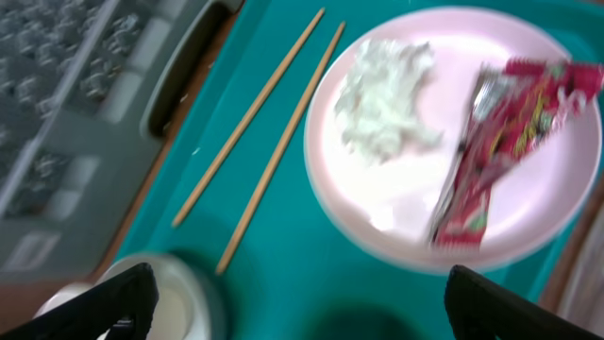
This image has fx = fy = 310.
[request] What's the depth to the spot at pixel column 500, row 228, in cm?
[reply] The spot at pixel column 500, row 228 sits about 20.0 centimetres away.
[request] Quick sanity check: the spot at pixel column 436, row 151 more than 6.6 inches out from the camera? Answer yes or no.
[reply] yes
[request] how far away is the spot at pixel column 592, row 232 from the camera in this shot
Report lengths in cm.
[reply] Roughly 18.9 centimetres.
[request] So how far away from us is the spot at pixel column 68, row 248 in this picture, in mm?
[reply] Its depth is about 283 millimetres.
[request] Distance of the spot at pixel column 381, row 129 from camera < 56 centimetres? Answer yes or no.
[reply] yes
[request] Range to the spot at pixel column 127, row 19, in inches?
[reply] About 9.6 inches from the camera.
